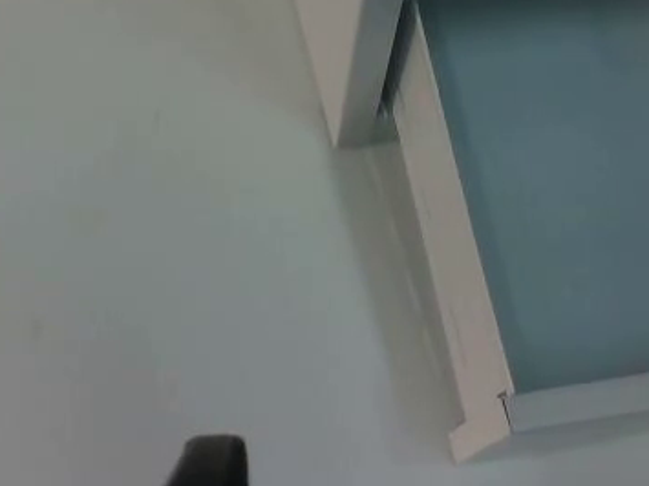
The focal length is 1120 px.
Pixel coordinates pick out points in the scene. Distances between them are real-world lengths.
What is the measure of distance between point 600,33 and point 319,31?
0.397ft

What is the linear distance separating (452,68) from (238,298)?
5.17 inches

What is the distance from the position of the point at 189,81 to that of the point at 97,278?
0.328 feet

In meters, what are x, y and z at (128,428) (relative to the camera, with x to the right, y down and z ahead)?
(-0.072, 0.068, 0.412)

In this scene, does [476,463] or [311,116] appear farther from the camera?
[311,116]

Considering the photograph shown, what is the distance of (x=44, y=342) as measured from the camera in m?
0.423

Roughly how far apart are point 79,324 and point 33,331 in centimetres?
1.7

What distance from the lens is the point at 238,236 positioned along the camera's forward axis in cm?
45.0

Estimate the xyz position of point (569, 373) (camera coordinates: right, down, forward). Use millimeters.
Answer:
(92, 49, 430)

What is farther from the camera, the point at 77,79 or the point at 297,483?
the point at 77,79

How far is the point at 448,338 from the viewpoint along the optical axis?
435mm

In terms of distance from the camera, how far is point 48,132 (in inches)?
18.27

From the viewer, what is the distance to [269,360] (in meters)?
0.428

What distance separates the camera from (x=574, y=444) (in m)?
0.423

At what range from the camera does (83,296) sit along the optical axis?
0.433m

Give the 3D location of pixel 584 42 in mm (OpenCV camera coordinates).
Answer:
(110, -85, 478)

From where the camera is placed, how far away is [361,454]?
1.362ft

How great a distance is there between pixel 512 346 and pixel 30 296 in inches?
7.33

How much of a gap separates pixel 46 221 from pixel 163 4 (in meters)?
0.119

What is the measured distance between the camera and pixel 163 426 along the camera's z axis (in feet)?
1.355

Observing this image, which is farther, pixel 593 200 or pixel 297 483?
pixel 593 200
